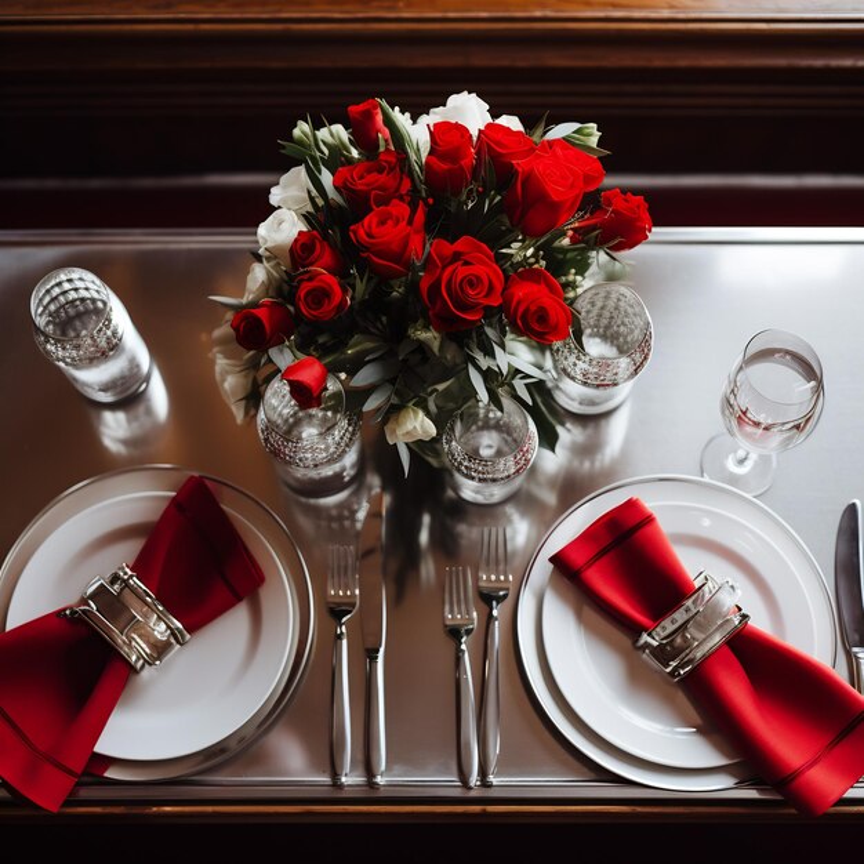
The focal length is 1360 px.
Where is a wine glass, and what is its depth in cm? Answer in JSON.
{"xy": [765, 410], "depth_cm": 107.5}
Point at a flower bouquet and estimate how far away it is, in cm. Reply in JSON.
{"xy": [425, 262], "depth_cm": 95.7}
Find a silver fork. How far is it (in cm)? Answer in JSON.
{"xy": [492, 596], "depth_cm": 108.7}
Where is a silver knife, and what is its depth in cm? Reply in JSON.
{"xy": [374, 634], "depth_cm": 107.1}
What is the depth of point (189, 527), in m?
1.085
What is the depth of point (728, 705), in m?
1.016
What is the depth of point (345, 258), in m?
0.969
